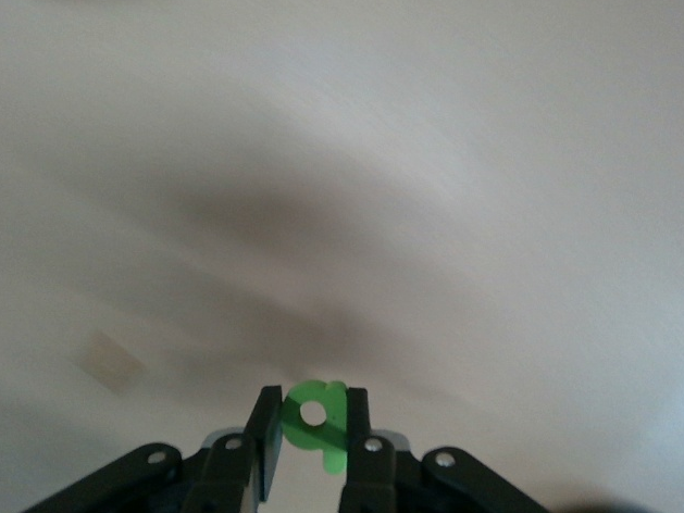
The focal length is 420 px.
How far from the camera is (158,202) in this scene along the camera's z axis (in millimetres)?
195

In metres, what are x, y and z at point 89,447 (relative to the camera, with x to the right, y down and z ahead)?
(-0.135, 0.102, 0.223)

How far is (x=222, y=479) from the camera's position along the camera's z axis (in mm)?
98

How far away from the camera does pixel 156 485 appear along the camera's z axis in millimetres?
102

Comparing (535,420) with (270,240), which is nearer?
(270,240)

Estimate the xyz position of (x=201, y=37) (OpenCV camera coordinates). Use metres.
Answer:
(-0.060, -0.094, 0.180)

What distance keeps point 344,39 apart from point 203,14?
0.060 m

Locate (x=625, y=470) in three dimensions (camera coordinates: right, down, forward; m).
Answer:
(0.166, 0.125, 0.242)

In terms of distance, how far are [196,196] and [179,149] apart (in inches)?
0.86

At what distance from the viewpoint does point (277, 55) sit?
18.3 cm

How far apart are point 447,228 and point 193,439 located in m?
0.174

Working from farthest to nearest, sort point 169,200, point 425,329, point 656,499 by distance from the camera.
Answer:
point 656,499 → point 425,329 → point 169,200

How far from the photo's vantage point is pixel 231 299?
0.682 feet

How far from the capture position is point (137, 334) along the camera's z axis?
21.0cm

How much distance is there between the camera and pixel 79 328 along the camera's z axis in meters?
0.208

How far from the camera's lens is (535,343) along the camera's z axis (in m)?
0.221

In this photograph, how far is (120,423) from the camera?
22.1 centimetres

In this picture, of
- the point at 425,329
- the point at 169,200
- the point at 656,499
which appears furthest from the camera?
the point at 656,499

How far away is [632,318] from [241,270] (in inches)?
8.08

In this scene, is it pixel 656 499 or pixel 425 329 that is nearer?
pixel 425 329

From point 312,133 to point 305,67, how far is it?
0.028 metres

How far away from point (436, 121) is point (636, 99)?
95 millimetres

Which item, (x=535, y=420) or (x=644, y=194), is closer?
(x=644, y=194)
